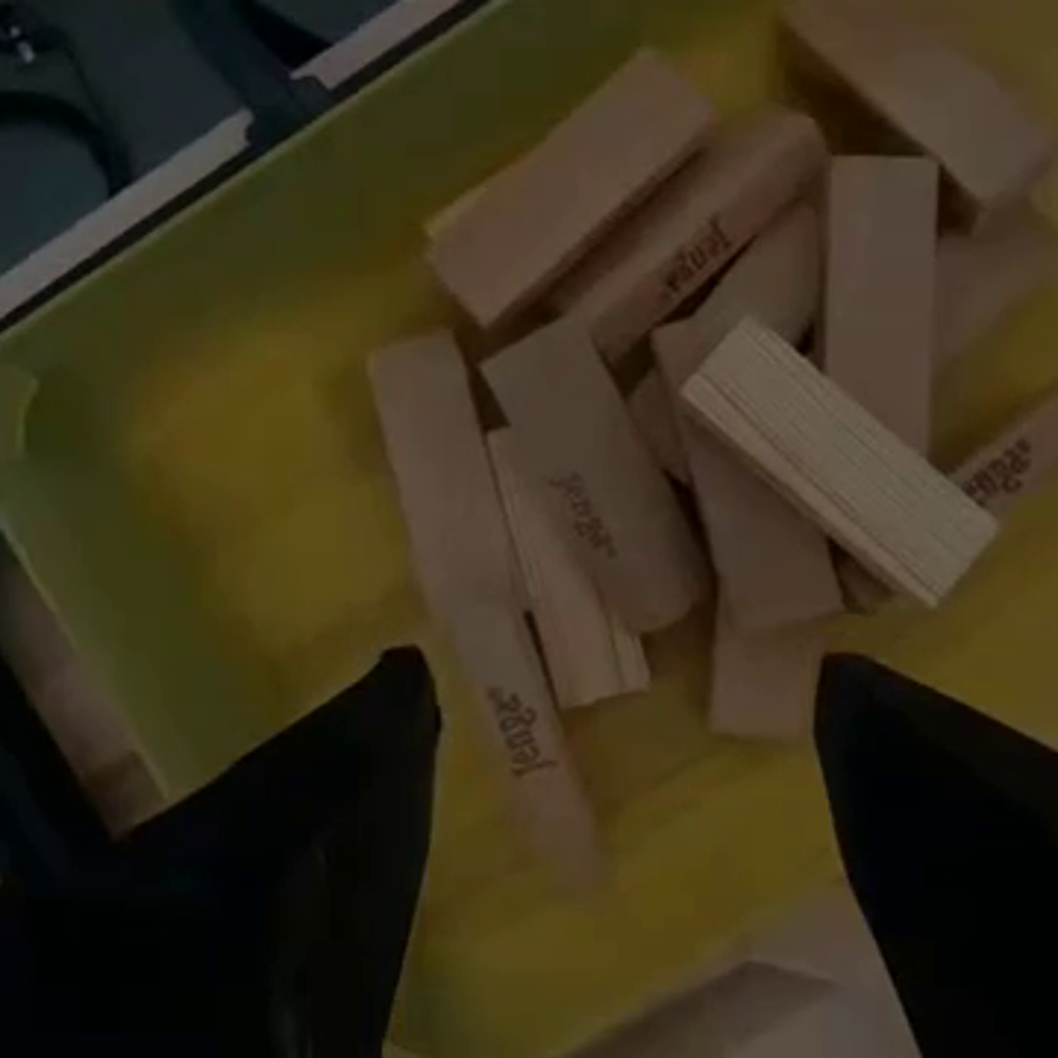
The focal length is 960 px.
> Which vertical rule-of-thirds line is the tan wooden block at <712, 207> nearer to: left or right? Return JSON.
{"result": "right"}
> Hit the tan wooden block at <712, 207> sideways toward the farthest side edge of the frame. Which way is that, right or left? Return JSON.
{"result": "left"}
